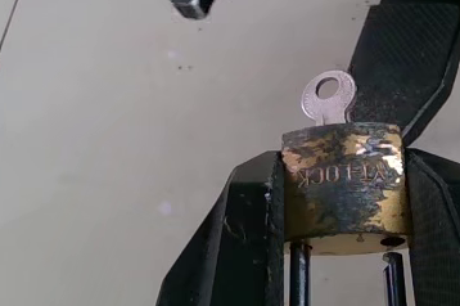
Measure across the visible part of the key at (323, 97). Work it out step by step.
Physical span ≈ 1.1 cm
Edge pixels: (302, 97), (353, 97)
Span in pixels = 353 − 302 = 51 px
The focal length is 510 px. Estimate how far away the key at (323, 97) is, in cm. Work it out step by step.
Depth = focal length × physical span ÷ span in pixels = 510 × 1.1 ÷ 51 = 11.0 cm
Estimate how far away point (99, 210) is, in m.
0.210
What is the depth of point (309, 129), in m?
0.097
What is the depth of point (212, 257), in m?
0.067
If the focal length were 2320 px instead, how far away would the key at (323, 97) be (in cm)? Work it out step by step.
Depth = focal length × physical span ÷ span in pixels = 2320 × 1.1 ÷ 51 = 50.0 cm
